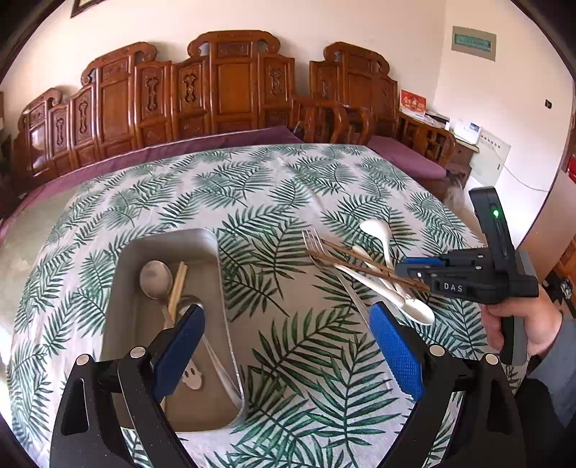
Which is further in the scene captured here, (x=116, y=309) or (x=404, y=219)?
(x=404, y=219)

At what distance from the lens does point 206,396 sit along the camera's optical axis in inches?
6.28

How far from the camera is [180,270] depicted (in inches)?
10.03

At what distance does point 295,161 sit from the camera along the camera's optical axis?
1.758 ft

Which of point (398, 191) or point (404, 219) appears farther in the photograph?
point (398, 191)

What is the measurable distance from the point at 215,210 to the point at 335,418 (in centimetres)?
34.7

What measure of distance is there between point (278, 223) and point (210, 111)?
1.041 meters

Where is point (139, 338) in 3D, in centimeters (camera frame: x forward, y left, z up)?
(18.8, 16.4, -10.3)

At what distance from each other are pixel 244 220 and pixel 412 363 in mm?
317

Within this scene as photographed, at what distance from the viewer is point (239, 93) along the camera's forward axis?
1000mm

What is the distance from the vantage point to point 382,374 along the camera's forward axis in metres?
0.186

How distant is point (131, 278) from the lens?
0.707ft

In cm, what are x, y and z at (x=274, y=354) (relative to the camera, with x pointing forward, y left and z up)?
(20.0, 1.3, -10.8)

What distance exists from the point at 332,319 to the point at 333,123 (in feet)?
2.748

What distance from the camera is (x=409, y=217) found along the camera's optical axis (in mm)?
398

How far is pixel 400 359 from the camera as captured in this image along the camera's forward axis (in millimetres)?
75

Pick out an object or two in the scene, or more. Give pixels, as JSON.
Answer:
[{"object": "metal tray", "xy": [216, 274]}]

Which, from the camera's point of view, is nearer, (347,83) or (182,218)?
(182,218)
